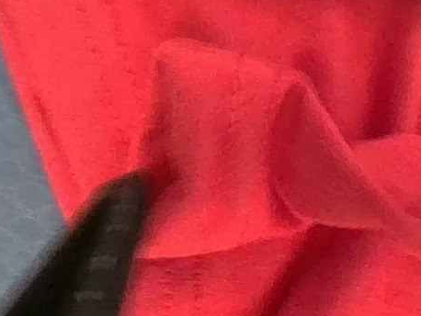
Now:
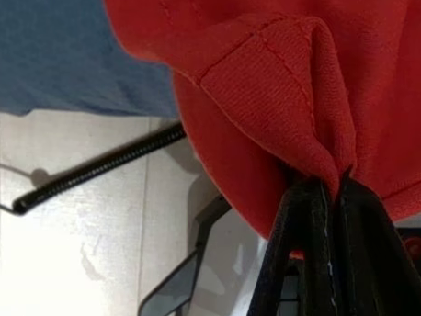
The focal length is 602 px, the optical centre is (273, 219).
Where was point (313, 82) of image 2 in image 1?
moved
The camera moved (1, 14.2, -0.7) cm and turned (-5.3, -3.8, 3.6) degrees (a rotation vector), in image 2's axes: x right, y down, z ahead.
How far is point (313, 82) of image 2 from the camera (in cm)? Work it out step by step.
Match in image 1: it moved, so can't triangulate
Estimated depth: about 13.4 cm
